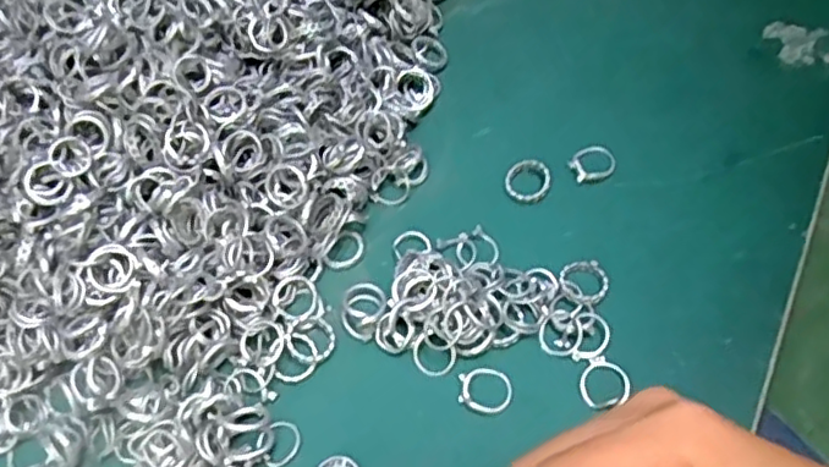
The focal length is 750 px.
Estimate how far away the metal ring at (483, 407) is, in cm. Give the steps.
Edge pixels: (458, 395), (513, 395)
Real span: about 2.5 cm
Span in pixels = 513 - 458 = 55 px
Depth = focal length * real span / span in pixels = 750 * 2.5 / 55 = 34.1 cm
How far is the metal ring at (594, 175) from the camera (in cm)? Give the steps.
Edge pixels: (567, 164), (616, 164)
Real span: about 2.6 cm
Span in pixels = 616 - 567 = 49 px
Depth = focal length * real span / span in pixels = 750 * 2.6 / 49 = 39.8 cm
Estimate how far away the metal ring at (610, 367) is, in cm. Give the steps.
Edge pixels: (601, 356), (601, 409)
Real span: about 2.4 cm
Span in pixels = 409 - 356 = 53 px
Depth = focal length * real span / span in pixels = 750 * 2.4 / 53 = 34.0 cm
